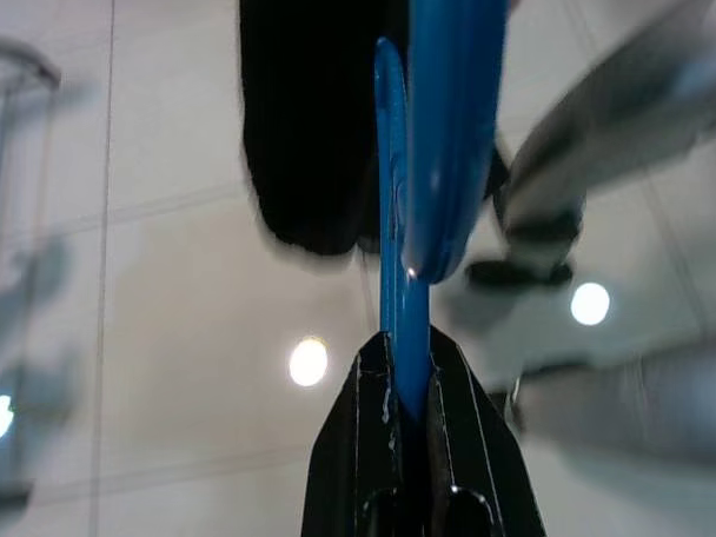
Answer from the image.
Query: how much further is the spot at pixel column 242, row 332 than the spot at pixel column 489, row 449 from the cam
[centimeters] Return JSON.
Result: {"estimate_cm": 79.8}
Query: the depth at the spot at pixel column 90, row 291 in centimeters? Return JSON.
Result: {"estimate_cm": 94.4}
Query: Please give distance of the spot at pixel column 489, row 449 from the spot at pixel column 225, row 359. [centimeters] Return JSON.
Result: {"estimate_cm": 84.3}
